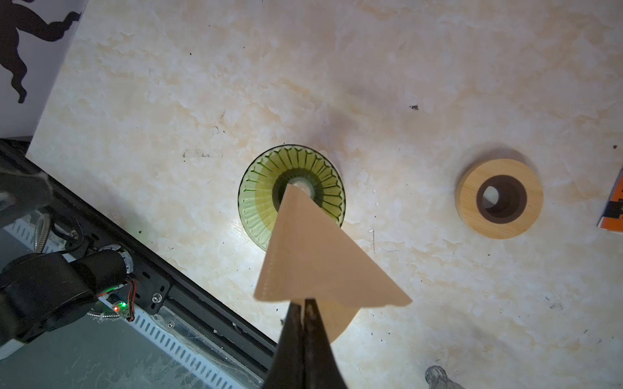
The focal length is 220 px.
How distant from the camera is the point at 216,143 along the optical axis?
353 mm

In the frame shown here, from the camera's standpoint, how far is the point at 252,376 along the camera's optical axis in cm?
36.7

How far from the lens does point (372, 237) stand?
33.5 centimetres

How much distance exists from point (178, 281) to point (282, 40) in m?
0.41

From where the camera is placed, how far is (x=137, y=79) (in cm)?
36.1

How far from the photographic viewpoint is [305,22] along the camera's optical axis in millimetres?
325

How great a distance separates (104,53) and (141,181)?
20.9 centimetres

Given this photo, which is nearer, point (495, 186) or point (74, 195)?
point (495, 186)

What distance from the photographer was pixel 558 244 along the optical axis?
307 mm

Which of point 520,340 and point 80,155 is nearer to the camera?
point 520,340

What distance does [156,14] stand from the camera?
34.9 cm

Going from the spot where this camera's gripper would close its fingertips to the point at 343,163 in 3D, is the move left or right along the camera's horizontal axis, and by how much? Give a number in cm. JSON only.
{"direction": "right", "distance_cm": 6.3}

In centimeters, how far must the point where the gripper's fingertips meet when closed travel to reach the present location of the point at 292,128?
27.7

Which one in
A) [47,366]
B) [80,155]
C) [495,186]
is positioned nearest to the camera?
[495,186]

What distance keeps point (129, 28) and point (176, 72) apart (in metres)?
0.11

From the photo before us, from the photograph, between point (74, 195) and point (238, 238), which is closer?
point (238, 238)

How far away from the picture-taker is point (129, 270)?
36.4cm

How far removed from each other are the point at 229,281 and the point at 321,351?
345 mm

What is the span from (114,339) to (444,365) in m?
0.56

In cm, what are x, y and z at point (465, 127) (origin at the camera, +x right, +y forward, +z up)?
(23.2, 31.0, 7.5)

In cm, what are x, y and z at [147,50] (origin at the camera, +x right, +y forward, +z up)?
(-25.3, 35.5, 20.4)

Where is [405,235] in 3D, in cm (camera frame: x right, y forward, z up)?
(15.6, 32.9, -7.2)

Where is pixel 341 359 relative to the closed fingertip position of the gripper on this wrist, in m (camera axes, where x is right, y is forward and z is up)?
(0.064, 0.259, -0.215)

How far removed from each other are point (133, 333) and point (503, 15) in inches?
29.32

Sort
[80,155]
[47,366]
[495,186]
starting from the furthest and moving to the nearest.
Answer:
[47,366]
[80,155]
[495,186]

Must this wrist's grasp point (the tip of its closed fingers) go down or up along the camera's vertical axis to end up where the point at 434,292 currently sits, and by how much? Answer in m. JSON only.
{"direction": "down", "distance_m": 0.103}

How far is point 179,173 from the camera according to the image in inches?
14.33
